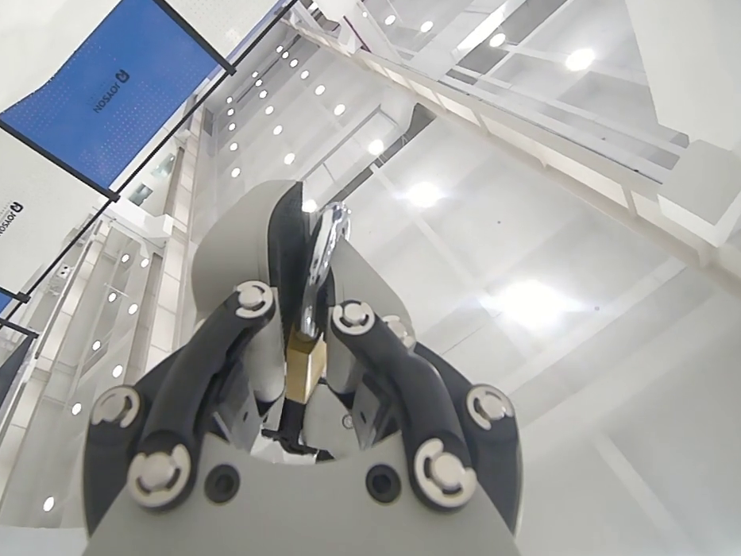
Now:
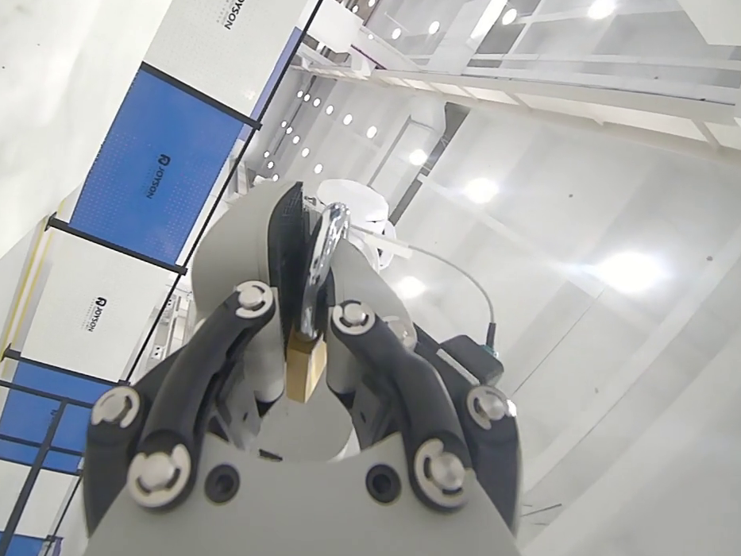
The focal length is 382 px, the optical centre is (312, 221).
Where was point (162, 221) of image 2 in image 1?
[101, 138]
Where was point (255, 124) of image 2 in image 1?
[229, 68]
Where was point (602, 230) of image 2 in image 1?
[516, 260]
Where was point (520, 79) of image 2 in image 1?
[489, 103]
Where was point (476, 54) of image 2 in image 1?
[457, 65]
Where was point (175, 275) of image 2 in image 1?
[106, 199]
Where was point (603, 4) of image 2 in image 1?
[582, 57]
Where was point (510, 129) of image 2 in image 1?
[466, 147]
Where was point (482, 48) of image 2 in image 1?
[464, 62]
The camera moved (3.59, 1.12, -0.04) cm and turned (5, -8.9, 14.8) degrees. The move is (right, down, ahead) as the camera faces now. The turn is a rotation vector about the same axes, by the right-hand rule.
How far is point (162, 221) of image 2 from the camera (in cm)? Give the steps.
Same point in image 1: (101, 138)
Lens distortion: small
Without the rotation = (101, 138) rotated by (-5, 8.9, -14.8) degrees = (165, 221)
Shift in x = 165 − 162 = 3 px, too small to triangulate
Estimated depth ≈ 329.4 cm
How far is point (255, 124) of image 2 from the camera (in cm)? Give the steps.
Same point in image 1: (229, 68)
Lens distortion: small
Without the rotation = (229, 68) rotated by (-5, 8.9, -14.8) degrees = (260, 126)
Shift in x = 260 − 255 = 5 px, too small to triangulate
Estimated depth ≈ 307.3 cm
